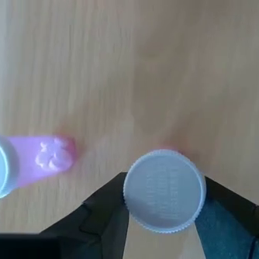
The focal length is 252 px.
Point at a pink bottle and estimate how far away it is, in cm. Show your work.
Pixel: (164, 191)
Edges: (127, 171), (199, 211)
Apparent size = sqrt((199 - 127)**2 + (211 - 171)**2) = 82 px
Physical size ~ 2.7 cm
Depth = focal length * physical size / apparent size = 252 * 2.7 / 82 = 8.3 cm
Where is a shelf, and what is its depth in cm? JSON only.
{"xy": [126, 86], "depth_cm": 14.4}
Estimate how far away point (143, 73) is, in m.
0.142
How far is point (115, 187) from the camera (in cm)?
8.8
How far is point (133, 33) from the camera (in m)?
0.142
